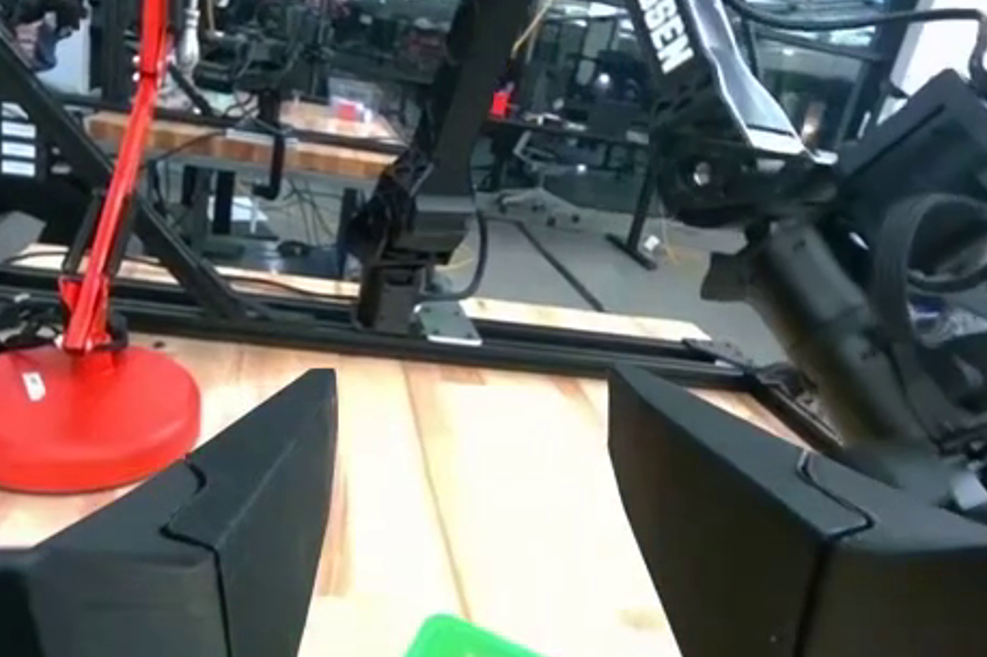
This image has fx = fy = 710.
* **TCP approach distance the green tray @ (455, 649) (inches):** 4
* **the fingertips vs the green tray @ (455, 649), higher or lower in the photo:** higher
